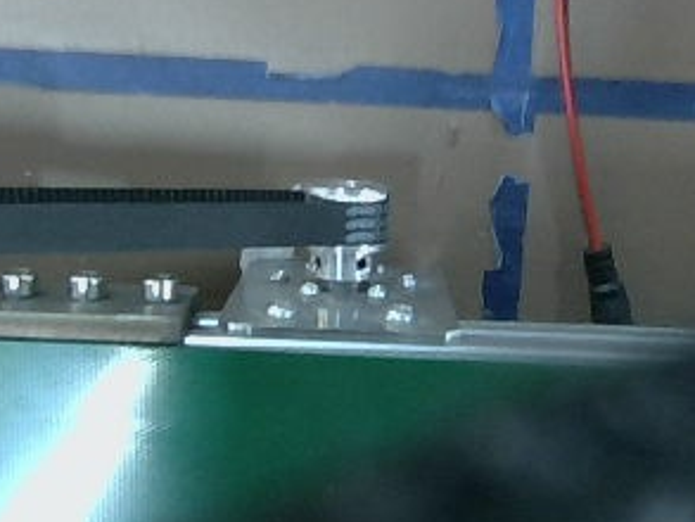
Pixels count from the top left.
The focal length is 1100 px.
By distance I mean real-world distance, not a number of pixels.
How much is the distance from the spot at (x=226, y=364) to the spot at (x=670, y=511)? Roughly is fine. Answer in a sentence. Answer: From the spot at (x=226, y=364) to the spot at (x=670, y=511) it is 9 centimeters.
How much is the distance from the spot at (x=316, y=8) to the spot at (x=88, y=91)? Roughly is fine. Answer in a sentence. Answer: From the spot at (x=316, y=8) to the spot at (x=88, y=91) it is 6 centimeters.
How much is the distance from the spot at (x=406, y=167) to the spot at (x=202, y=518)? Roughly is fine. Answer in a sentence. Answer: From the spot at (x=406, y=167) to the spot at (x=202, y=518) it is 10 centimeters.
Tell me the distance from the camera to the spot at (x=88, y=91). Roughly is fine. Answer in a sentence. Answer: From the lens, the spot at (x=88, y=91) is about 28 centimeters away.
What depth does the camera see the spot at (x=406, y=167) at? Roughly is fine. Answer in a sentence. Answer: From the lens, the spot at (x=406, y=167) is about 28 centimeters away.
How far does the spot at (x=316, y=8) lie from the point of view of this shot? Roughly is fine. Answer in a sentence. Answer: The spot at (x=316, y=8) is at a depth of 27 centimeters.
